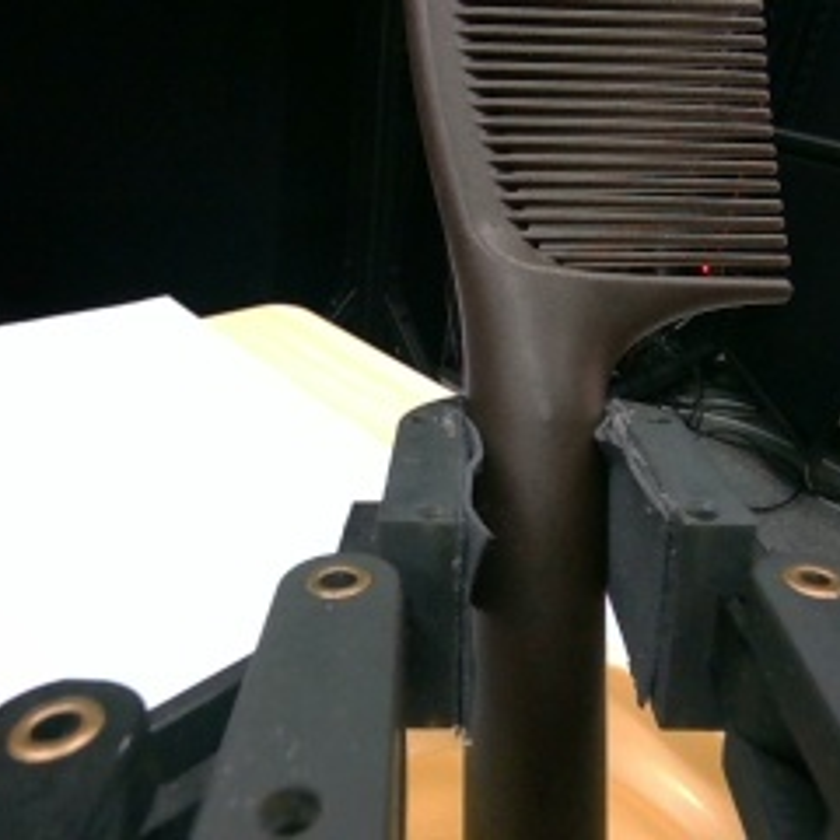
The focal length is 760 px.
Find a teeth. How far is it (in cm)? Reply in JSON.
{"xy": [614, 82], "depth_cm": 8.8}
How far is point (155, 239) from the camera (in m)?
1.245
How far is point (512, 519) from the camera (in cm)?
9.0
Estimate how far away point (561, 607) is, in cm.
8.7
